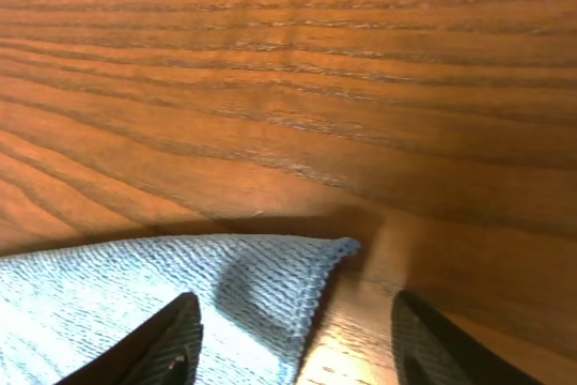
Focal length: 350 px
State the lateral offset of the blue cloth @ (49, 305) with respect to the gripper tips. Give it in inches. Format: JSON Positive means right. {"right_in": -4.1}
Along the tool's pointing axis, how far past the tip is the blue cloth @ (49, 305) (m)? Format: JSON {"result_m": 0.042}
